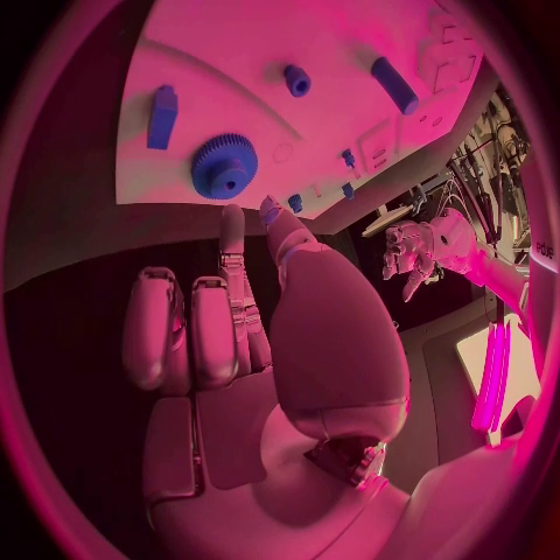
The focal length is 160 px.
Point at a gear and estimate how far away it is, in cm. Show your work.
Pixel: (224, 163)
Endpoints: (224, 134), (224, 198)
Size in pixels = 198 − 134 = 64 px
Actual size ≈ 4.5 cm
Depth = focal length × actual size / size in pixels = 160 × 4.5 / 64 = 11.2 cm
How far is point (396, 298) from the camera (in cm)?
232.5
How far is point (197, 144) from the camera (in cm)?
9.5
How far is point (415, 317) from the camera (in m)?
2.11
